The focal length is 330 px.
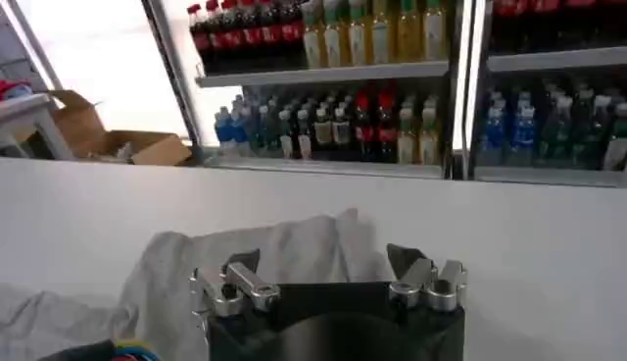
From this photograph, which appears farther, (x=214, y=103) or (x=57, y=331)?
(x=214, y=103)

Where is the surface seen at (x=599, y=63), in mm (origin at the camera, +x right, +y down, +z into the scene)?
(677, -296, 772)

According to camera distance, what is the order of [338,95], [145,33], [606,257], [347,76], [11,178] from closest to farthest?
[606,257] < [11,178] < [347,76] < [338,95] < [145,33]

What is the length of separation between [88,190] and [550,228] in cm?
46.0

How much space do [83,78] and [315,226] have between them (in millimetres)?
2815

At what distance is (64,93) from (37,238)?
108.44 inches

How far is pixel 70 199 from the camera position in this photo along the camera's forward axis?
0.366 metres

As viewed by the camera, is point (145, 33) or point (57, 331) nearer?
point (57, 331)

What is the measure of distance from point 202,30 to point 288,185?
3.432ft

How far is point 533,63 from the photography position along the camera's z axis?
818 millimetres

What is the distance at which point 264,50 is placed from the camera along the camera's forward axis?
1.099m

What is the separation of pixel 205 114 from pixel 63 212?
6.171ft

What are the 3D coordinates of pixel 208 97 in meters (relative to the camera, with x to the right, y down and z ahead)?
(-0.695, -0.566, 2.060)

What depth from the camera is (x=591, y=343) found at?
0.512 ft

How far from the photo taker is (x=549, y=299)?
17.9cm

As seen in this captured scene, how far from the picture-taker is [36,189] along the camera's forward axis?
0.404m

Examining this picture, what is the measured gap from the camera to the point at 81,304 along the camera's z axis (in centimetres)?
22.5

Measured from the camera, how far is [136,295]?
0.735 feet

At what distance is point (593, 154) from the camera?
2.924 ft

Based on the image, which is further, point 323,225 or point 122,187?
point 122,187

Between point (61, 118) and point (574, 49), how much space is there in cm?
284.1

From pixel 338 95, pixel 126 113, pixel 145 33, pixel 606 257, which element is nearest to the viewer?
pixel 606 257

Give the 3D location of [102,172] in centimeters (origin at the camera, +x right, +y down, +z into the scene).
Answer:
(-28.0, -1.9, 41.9)
